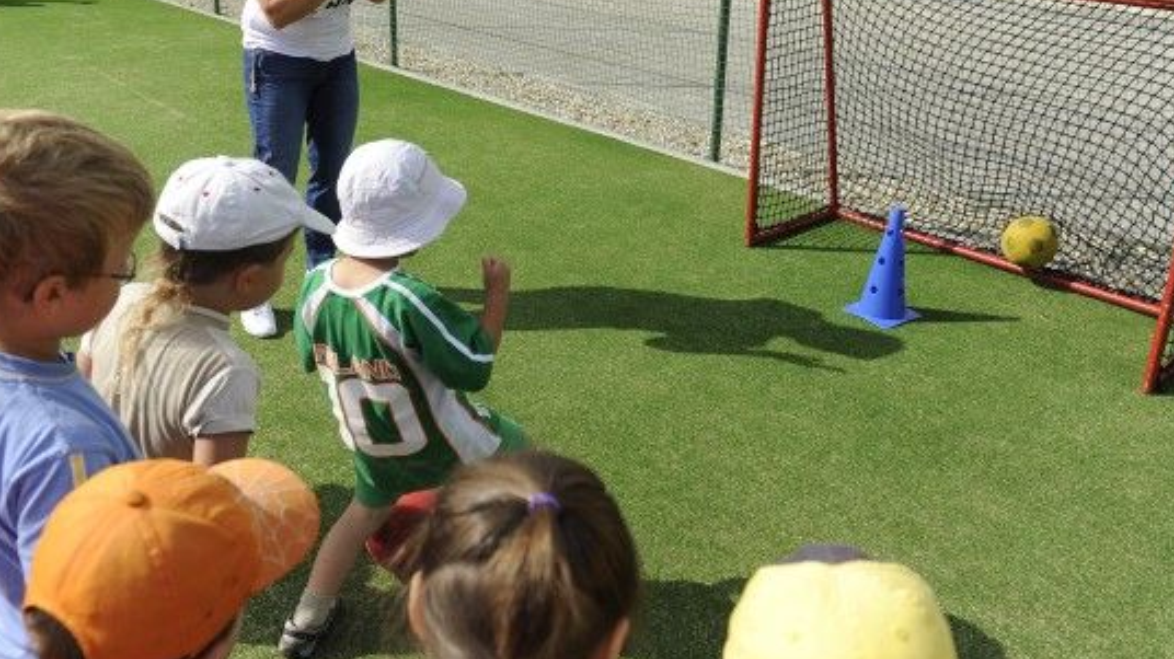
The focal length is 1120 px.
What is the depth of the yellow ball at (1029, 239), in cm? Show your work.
Opposite edges: (999, 242), (1059, 242)
True span ≈ 28.2 cm
Apparent span = 1059 - 999 = 60 px
Distance = focal length × true span / apparent span = 1120 × 28.2 / 60 = 526.4 cm
